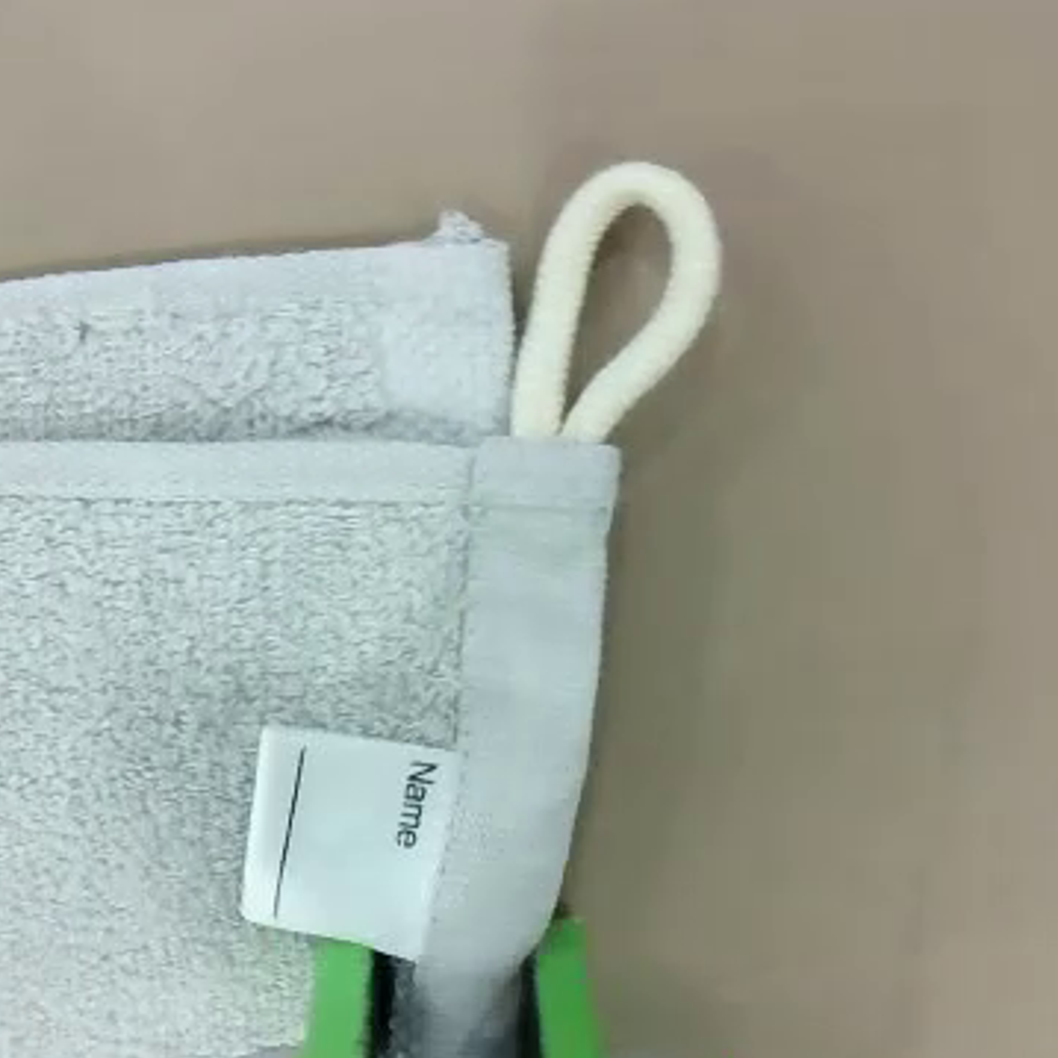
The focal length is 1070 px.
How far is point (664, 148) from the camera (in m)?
0.117
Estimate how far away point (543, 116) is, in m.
0.117
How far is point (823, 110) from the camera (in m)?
0.115
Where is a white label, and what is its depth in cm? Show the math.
Pixel: (346, 838)
Edge pixels: (251, 826), (440, 855)
Size in the image = sqrt((440 - 251)^2 + (855 - 826)^2) = 191 px
Physical size ≈ 2.6 cm
Distance from the camera = focal length * physical size / size in the image = 1070 * 2.6 / 191 = 14.6 cm
